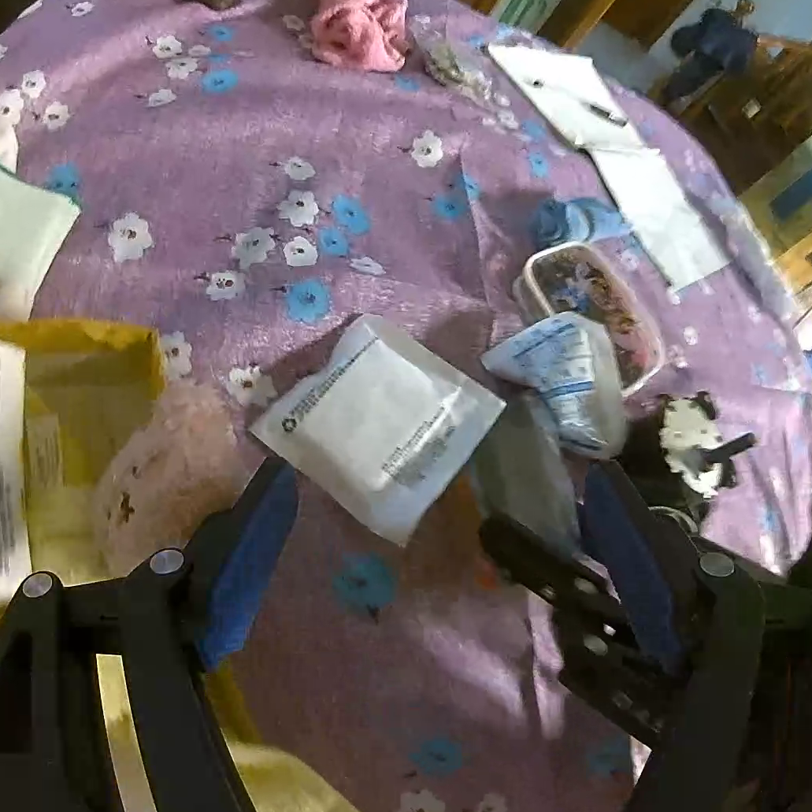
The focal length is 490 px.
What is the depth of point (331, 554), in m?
0.174
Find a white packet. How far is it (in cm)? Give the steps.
Position in the image: (382, 428)
Edges: (313, 374), (453, 477)
Size in pixels = sqrt((453 - 313)^2 + (477 - 374)^2) = 174 px
True size: about 7.2 cm
Depth = focal length * true size / size in pixels = 490 * 7.2 / 174 = 20.3 cm
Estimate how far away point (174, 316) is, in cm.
18.5
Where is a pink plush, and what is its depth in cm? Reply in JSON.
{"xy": [360, 23], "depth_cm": 31.1}
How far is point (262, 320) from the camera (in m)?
0.202
